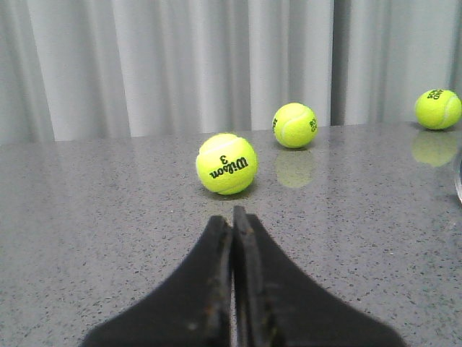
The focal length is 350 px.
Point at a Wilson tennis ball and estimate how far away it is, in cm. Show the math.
Position in the image: (294, 121)
Opposite edges: (272, 125), (317, 125)
Apparent span = 317 − 272 = 45 px
Physical span ≈ 6.5 cm
Distance from the camera = focal length × physical span / apparent span = 350 × 6.5 / 45 = 50.6 cm
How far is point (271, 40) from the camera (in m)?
0.622
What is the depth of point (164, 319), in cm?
6.1
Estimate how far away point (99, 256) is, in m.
0.299
